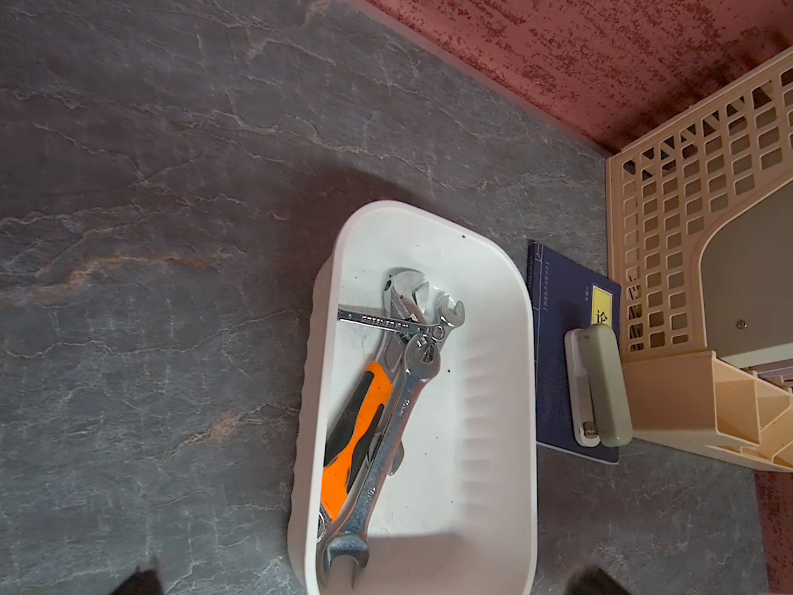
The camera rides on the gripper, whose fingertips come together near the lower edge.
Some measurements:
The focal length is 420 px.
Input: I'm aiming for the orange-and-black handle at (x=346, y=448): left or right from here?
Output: I'd say left.
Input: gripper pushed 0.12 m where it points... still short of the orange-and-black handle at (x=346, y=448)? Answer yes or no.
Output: yes
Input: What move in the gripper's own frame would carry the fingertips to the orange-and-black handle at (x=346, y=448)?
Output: Shift 0.012 m to the left, 0.095 m down and 0.163 m forward.
